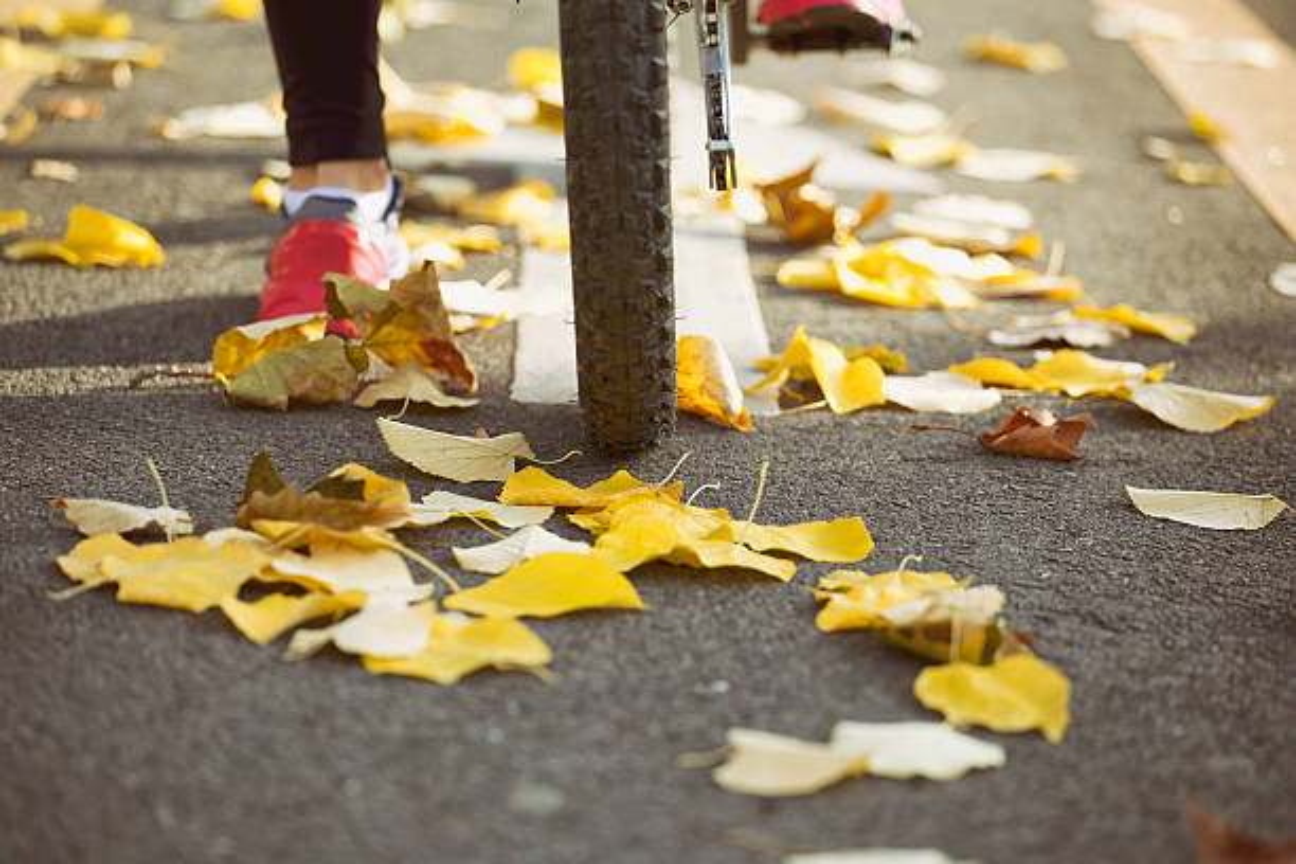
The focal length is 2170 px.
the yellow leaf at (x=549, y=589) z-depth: 41in.
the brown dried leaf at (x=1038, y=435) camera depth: 49in.
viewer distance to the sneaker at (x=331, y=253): 54in.
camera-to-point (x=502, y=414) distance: 51in.
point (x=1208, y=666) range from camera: 41in.
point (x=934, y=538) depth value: 45in.
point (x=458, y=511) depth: 44in.
